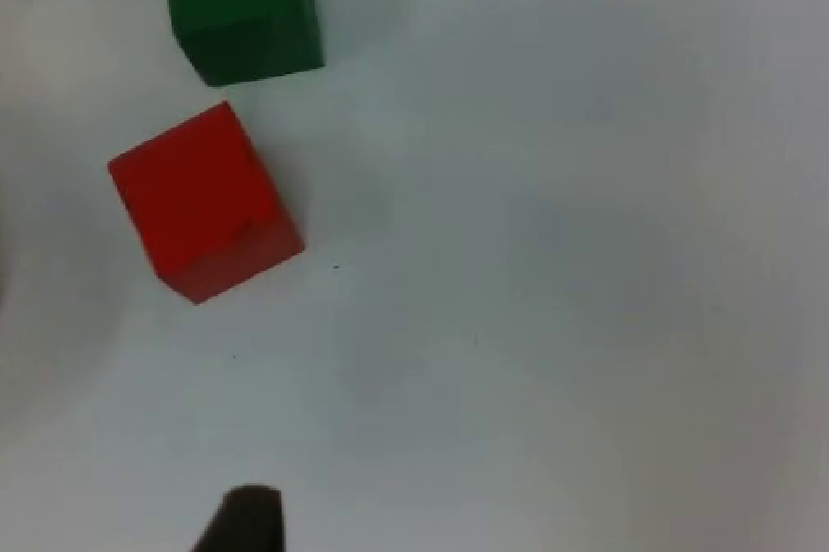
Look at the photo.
<question>Please check if the red cube @ 202,202's width goes beyond 10 centimeters. Write 1 for yes and 0 for no.</question>
<answer>0</answer>
<question>distance camera the red cube @ 202,202</question>
<answer>about 34.9 centimeters</answer>
